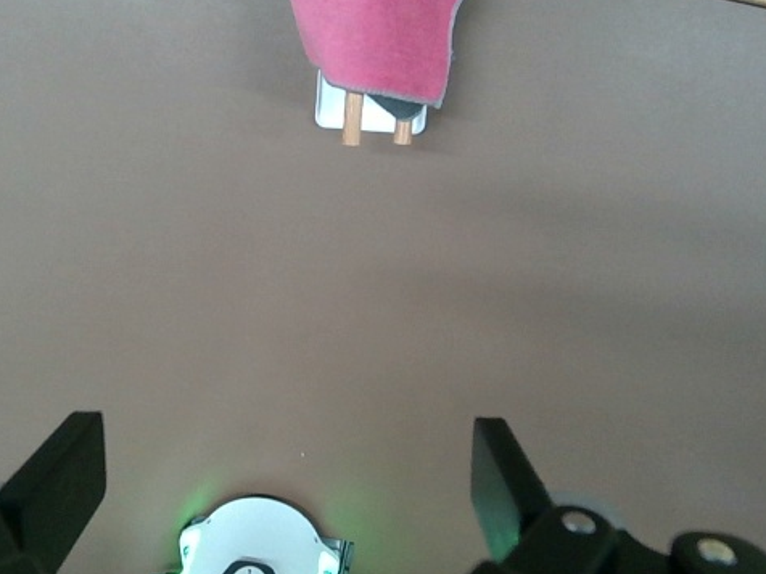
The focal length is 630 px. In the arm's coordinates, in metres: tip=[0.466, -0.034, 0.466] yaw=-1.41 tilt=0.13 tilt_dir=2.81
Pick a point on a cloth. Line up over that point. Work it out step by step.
Cloth: pixel (377, 15)
Going straight down, the gripper lands at: (348, 183)
Gap right in the image ≈ 0.028 m
Gap up in the image ≈ 0.146 m
Image right, in the arm's axes = (cos(yaw), sin(yaw)) = (cos(-1.41), sin(-1.41)) = (0.160, -0.987)
Image up, in the arm's axes = (-sin(yaw), cos(yaw)) = (0.987, 0.160)
Move = gap right × image right + gap up × image up = 0.028 × (0.160, -0.987) + 0.146 × (0.987, 0.160) = (0.149, -0.004) m
Goal = tip + move = (0.466, -0.034) + (0.149, -0.004) = (0.615, -0.038) m
Length of the move = √(0.149² + (-0.004)²) = 0.149 m
Lined up before moving (within 0.02 m)? 0.149 ≥ 0.02, so no
